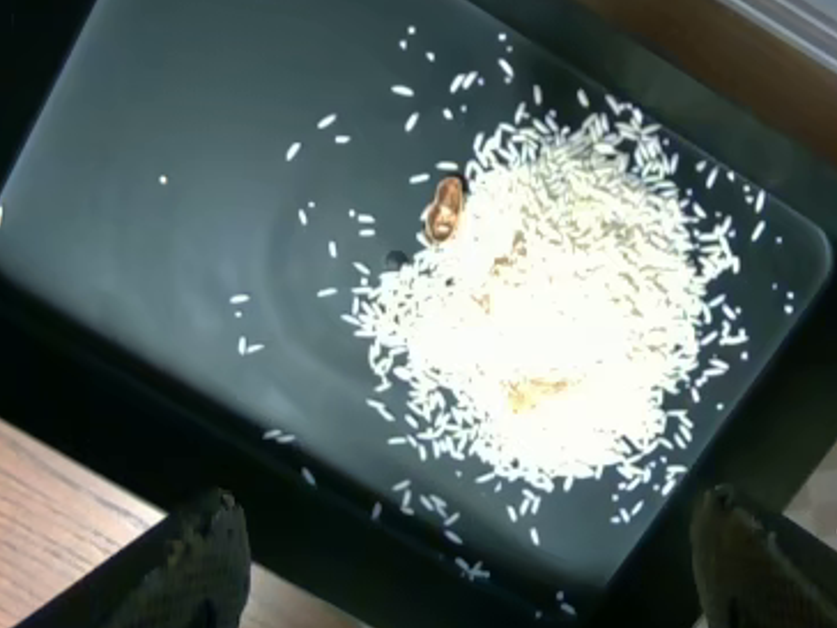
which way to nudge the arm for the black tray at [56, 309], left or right left
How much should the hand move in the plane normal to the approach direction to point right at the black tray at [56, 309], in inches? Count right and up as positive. (-5.4, -2.1)
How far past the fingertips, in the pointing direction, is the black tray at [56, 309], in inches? 5.9
